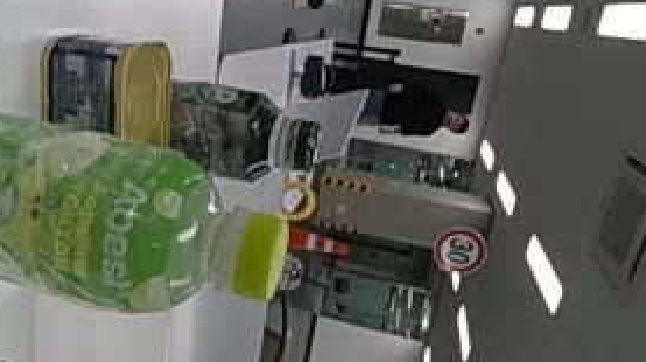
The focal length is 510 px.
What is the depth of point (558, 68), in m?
6.110
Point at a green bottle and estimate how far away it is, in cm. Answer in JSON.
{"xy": [85, 216], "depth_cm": 16.4}
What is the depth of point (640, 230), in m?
3.403
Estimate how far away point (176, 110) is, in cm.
36.7
